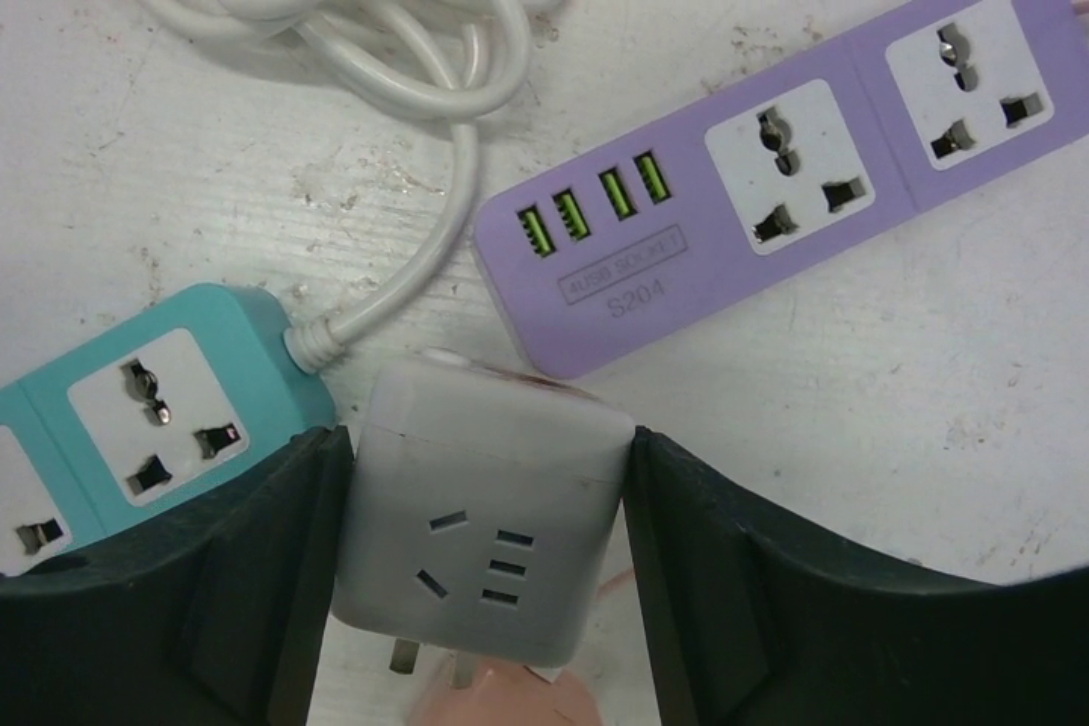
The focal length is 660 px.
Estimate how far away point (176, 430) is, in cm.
15.8
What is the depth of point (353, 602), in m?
0.133
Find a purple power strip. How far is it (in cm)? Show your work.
Position in the image: (664, 265)
Edge pixels: (749, 78), (831, 255)
Span in pixels = √((831 − 749)² + (255 − 78)²) = 195 px
Real span ≈ 4.8 cm
Distance = focal length × real span ÷ span in pixels = 660 × 4.8 ÷ 195 = 16.2 cm
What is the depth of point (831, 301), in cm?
19.3
